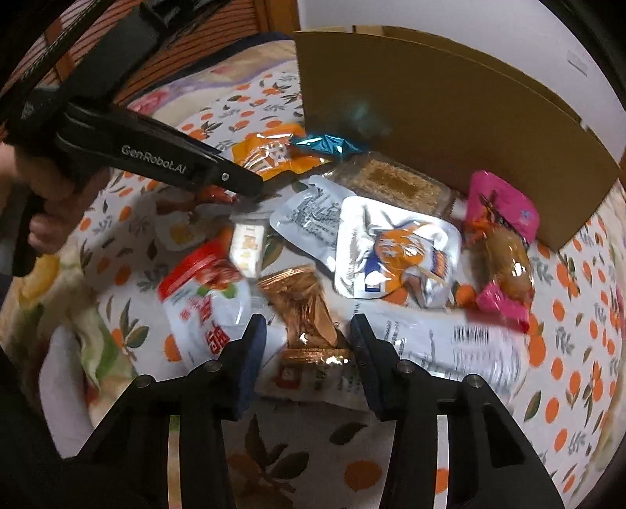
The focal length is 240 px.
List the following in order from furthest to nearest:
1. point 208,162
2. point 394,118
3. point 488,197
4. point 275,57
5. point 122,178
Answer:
point 275,57
point 122,178
point 394,118
point 488,197
point 208,162

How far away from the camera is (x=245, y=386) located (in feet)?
0.248

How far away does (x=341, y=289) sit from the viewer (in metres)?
0.142

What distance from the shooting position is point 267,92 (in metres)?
0.349

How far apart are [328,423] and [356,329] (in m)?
0.058

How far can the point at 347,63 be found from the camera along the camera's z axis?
0.147 m

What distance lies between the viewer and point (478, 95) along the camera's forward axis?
0.349 feet

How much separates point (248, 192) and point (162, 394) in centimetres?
13.8

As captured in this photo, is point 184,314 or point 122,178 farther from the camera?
point 122,178

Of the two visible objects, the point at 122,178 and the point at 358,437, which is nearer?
the point at 358,437

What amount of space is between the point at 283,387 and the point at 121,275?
17.4cm

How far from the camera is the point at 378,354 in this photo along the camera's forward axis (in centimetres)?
8.6

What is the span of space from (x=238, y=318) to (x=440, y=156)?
202 millimetres

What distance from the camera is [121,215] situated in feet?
0.705

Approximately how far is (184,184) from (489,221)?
19.9cm

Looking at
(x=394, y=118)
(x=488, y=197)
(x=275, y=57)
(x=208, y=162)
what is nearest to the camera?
(x=208, y=162)

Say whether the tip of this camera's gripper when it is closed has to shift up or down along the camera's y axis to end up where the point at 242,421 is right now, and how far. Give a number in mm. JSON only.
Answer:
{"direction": "down", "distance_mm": 57}

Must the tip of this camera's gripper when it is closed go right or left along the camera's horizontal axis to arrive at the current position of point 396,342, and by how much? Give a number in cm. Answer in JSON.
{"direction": "right", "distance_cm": 4.6}

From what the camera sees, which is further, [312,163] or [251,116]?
[251,116]

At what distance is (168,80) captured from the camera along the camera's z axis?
1.350 ft

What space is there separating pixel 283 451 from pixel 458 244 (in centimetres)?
17.1

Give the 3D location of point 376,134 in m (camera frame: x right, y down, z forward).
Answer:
(0.064, -0.115, 0.195)

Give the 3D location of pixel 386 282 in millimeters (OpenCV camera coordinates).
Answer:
(48, 14, 138)

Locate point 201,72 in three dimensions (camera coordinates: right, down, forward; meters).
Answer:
(-0.249, -0.444, 0.403)

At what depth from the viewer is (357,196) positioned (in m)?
0.173

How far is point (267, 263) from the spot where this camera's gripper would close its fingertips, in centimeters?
5.8

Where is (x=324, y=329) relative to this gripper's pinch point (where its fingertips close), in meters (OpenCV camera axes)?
(0.008, 0.000, -0.006)
